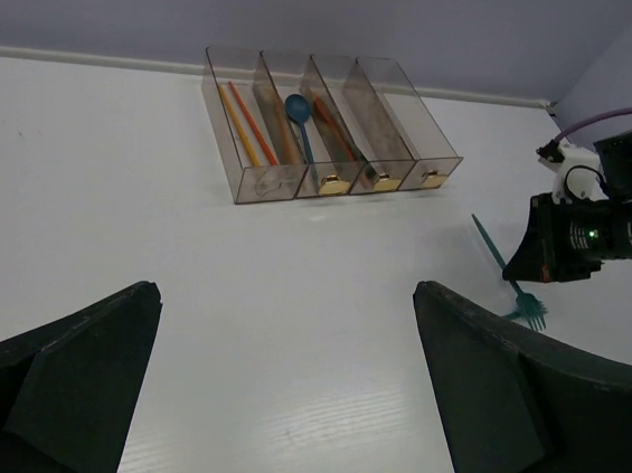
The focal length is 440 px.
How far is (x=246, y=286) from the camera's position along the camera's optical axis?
0.46 meters

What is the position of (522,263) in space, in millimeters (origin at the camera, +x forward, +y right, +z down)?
(524, 246, 32)

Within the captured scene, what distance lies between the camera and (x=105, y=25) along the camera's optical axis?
562 millimetres

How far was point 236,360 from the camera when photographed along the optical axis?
1.346ft

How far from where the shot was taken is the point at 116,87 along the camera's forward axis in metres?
0.56

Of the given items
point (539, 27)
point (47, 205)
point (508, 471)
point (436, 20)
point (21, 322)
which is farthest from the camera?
point (539, 27)

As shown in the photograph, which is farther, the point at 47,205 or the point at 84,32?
the point at 84,32

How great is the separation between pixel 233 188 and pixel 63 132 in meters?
0.21

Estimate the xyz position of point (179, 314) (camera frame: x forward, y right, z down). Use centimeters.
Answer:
(41.8, -13.2, 7.6)

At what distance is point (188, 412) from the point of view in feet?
1.22

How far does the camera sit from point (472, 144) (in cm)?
73.9

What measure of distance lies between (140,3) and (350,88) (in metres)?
0.32

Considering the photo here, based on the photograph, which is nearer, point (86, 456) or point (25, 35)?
point (86, 456)

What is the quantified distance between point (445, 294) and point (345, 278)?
0.38 metres

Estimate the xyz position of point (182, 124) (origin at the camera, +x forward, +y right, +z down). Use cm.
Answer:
(56.0, -17.2, -14.4)

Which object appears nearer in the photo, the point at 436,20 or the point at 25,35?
the point at 25,35

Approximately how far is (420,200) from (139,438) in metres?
0.45

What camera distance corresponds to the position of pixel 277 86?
25.87 inches

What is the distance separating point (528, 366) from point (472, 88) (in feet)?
2.82

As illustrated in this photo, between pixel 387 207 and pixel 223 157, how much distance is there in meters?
0.23

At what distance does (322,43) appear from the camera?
0.67m

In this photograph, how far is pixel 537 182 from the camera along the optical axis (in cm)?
73.4

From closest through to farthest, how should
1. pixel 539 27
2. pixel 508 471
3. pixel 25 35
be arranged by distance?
pixel 508 471
pixel 25 35
pixel 539 27
